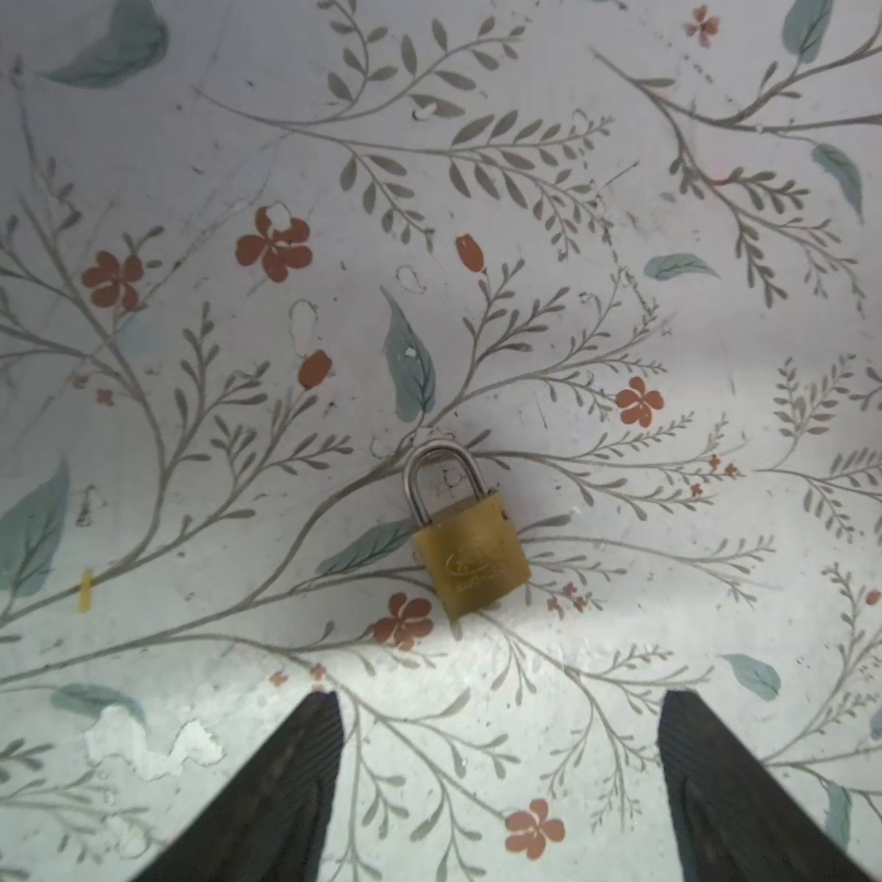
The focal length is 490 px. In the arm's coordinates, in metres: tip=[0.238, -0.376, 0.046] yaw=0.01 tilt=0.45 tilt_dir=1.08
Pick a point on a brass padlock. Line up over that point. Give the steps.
Brass padlock: at (466, 540)
Where the gripper would land: (459, 620)
Offset right in the picture: about 0.000 m
Offset up in the picture: about 0.024 m
Picture right, in the arm's axes = (cos(yaw), sin(yaw)) = (cos(0.01), sin(0.01)) = (1.000, 0.010)
Picture up, in the arm's axes = (-sin(yaw), cos(yaw)) = (-0.010, 1.000)
Move = offset right * picture right + offset up * picture up = 0.000 * (1.000, 0.010) + 0.024 * (-0.010, 1.000) = (0.000, 0.024) m
New position = tip + move = (0.238, -0.376) + (0.000, 0.024) = (0.238, -0.352) m
Distance to move = sqrt(0.000^2 + 0.024^2) = 0.024 m
Already lined up (within 0.02 m)? 0.024 >= 0.02, so no
